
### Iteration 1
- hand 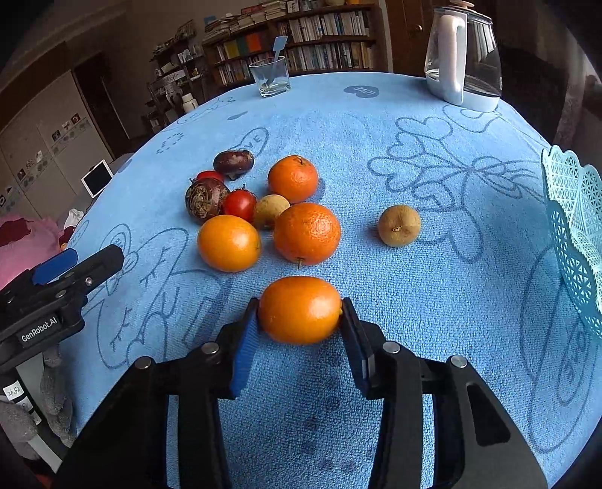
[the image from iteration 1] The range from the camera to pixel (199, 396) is 5.3 cm.

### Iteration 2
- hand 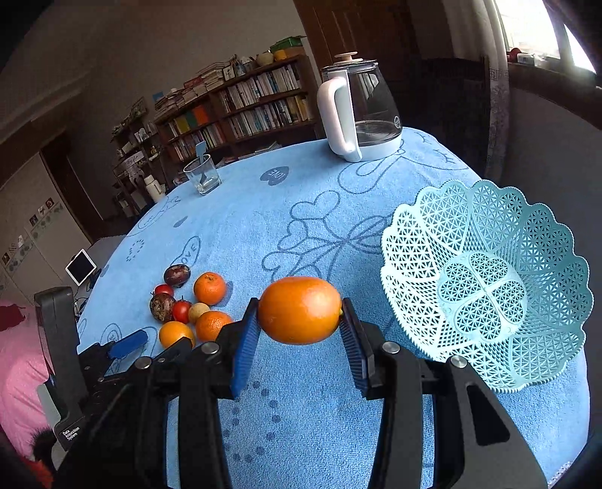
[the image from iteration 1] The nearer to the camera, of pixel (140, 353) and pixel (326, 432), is pixel (326, 432).
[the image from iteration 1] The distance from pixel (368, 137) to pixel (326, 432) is 25.3 cm.

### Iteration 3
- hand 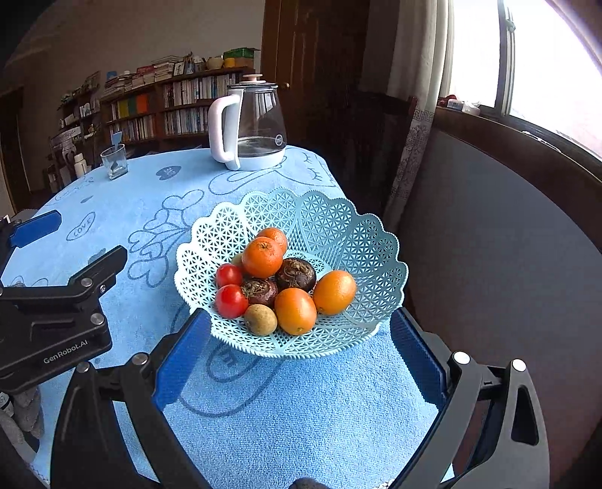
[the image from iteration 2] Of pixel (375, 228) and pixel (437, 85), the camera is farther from pixel (437, 85).
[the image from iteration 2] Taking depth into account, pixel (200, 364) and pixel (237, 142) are 206.5 cm apart.
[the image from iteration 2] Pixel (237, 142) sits 183.0 cm from the camera.
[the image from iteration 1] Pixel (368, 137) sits 22.0 cm from the camera.
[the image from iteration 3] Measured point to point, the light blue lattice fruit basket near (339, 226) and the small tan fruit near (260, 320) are 15.5 cm apart.
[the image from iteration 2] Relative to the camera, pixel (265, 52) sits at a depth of 125.2 cm.
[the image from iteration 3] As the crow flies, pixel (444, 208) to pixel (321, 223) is 71.9 cm.
